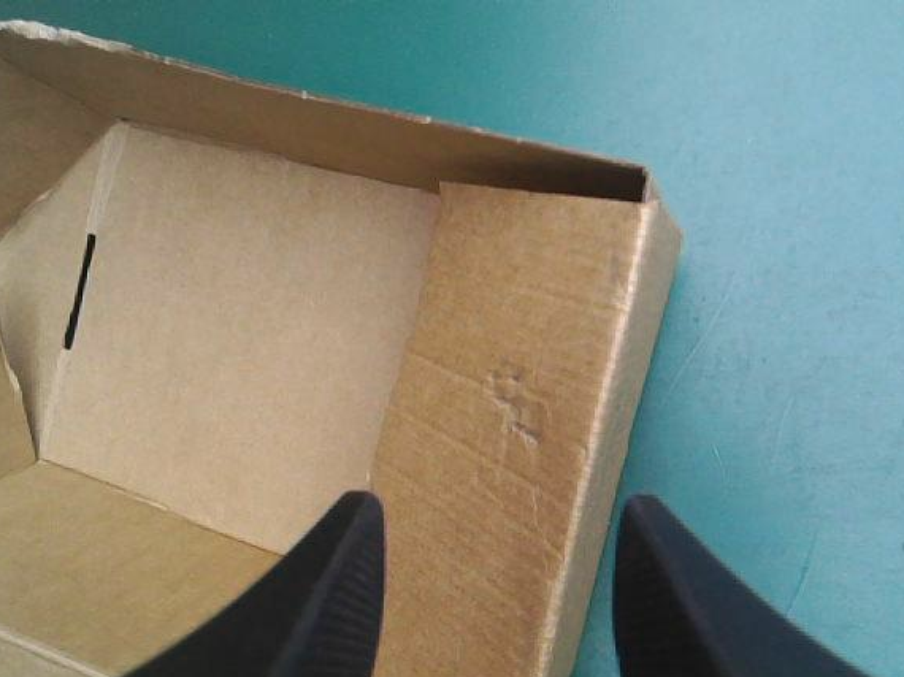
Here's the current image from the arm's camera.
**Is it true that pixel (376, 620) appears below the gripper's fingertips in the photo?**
yep

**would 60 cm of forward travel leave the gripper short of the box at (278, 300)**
nope

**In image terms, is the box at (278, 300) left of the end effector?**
yep

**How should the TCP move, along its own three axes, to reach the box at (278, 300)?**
10.3 cm left, 4.0 cm down, 25.3 cm forward

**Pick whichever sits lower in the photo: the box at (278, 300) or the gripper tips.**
the gripper tips

